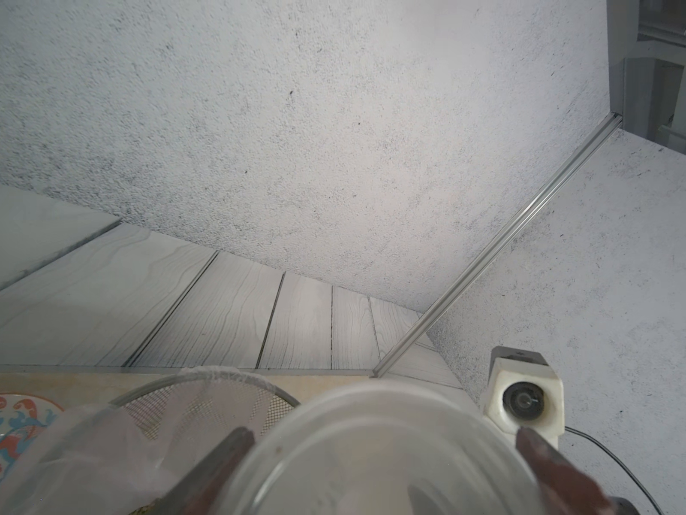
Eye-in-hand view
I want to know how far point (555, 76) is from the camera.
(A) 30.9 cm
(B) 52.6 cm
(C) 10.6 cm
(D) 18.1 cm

B

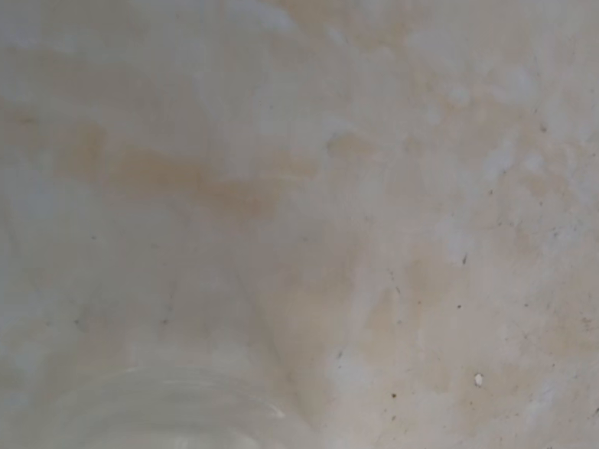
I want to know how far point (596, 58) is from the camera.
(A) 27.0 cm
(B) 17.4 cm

B

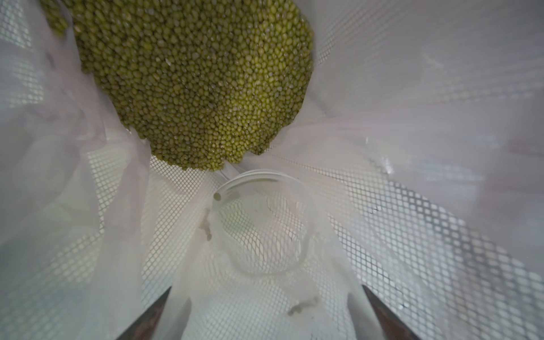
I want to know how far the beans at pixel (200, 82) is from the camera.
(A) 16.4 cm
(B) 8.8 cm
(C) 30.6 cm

A

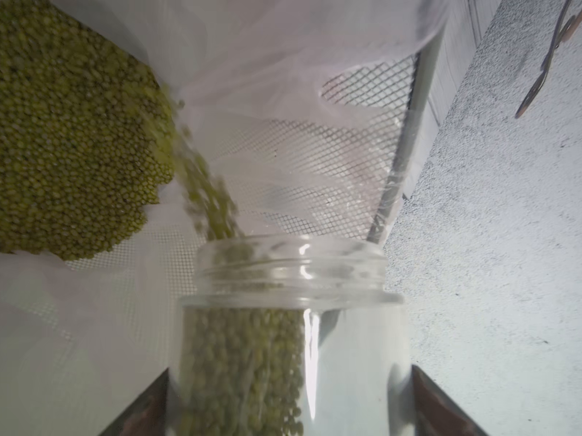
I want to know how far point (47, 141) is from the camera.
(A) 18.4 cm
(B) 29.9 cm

A

